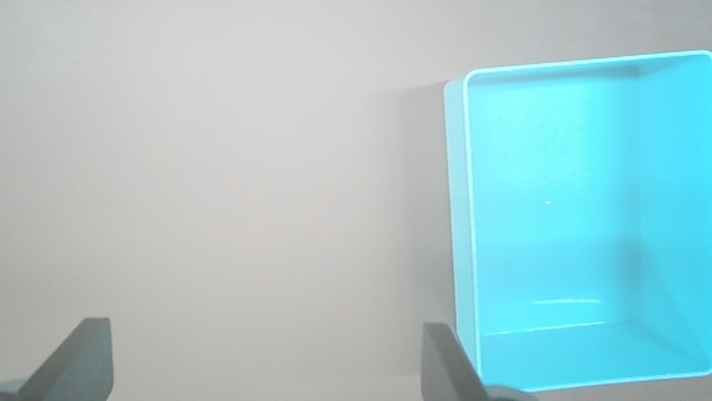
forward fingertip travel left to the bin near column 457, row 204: 389 millimeters
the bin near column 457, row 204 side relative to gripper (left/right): Right
